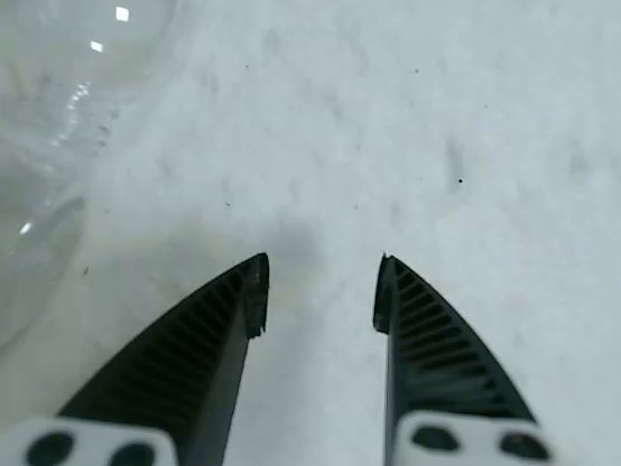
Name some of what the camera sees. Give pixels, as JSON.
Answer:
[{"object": "clear bottles", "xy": [105, 30]}]

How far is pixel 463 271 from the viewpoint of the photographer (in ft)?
0.506

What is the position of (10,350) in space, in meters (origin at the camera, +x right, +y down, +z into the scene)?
(-0.078, 0.031, 0.133)

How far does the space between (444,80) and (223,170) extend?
0.246 ft

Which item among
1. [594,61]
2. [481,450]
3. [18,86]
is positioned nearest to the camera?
[481,450]

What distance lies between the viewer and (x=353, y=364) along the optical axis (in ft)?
0.481

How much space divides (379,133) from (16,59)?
0.344 ft

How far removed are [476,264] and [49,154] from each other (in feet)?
0.418

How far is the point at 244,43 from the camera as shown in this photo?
0.150m

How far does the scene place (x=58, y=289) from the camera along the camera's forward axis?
5.37 inches

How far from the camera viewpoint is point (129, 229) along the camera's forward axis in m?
0.141

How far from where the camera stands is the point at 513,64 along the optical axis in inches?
6.41

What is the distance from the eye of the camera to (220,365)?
9.4 cm

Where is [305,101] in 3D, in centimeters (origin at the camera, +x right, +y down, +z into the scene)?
(-0.2, -4.0, 15.1)

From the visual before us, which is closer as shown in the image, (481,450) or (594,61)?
(481,450)

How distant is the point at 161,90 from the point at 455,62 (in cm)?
9.1

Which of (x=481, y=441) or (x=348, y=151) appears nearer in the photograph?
(x=481, y=441)

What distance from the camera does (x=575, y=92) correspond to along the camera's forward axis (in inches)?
6.51
